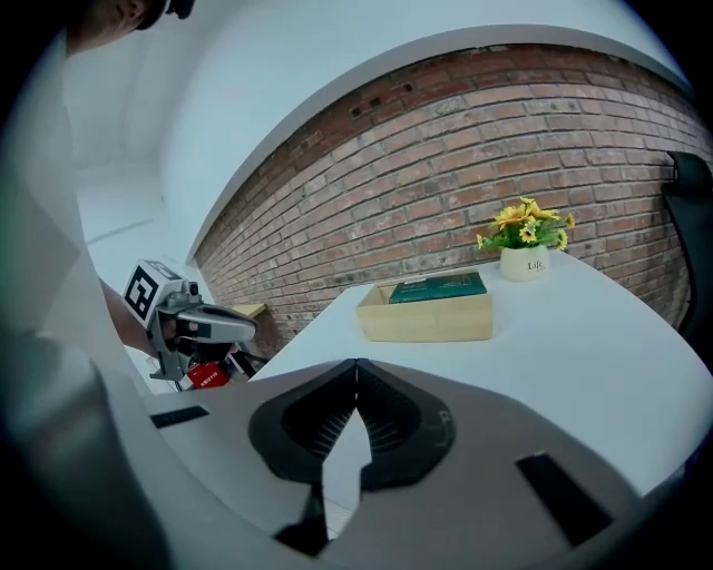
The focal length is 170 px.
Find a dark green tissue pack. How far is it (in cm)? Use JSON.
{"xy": [464, 284], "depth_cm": 24.0}
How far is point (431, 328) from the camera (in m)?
0.26
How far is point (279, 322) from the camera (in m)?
1.14
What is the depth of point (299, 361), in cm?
34.6
